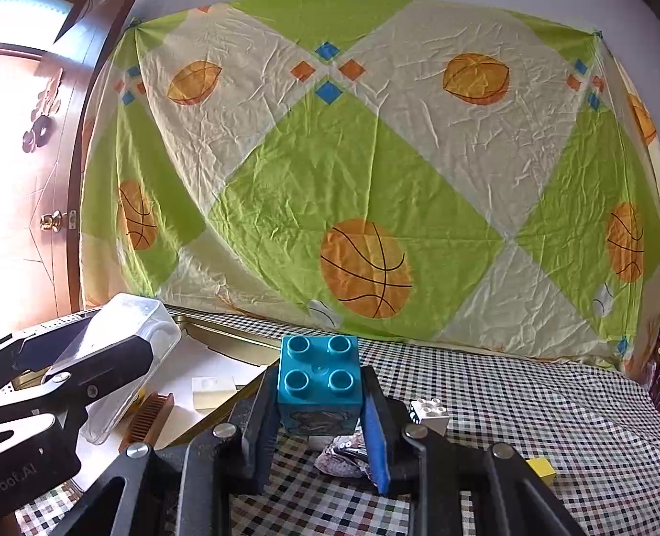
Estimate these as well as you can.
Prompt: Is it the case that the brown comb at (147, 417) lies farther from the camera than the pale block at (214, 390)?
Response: nope

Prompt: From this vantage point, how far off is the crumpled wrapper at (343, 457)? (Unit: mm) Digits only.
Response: 179

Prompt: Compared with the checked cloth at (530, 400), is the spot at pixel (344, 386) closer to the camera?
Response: yep

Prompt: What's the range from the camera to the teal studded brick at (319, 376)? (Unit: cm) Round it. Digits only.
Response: 10

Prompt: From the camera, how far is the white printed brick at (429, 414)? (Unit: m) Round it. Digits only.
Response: 0.23

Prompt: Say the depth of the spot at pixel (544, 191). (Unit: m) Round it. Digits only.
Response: 0.40

